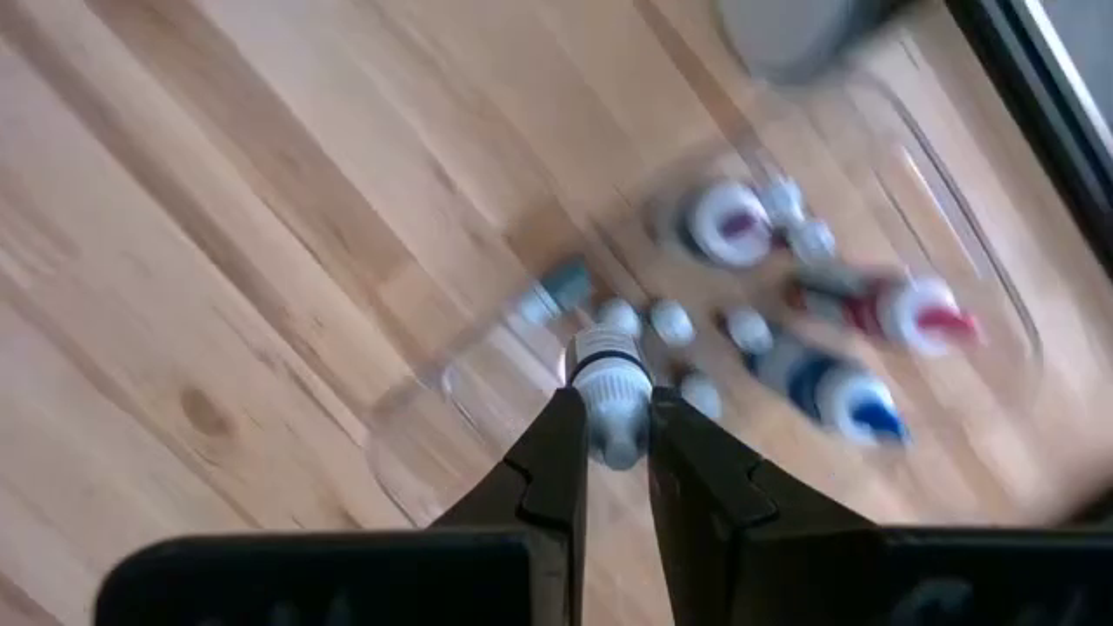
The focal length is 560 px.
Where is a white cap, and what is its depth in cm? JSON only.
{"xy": [670, 320], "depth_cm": 28.7}
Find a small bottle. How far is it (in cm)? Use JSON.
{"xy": [825, 383], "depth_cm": 25.4}
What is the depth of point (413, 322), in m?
0.32
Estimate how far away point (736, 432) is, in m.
0.35
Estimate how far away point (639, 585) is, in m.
0.36
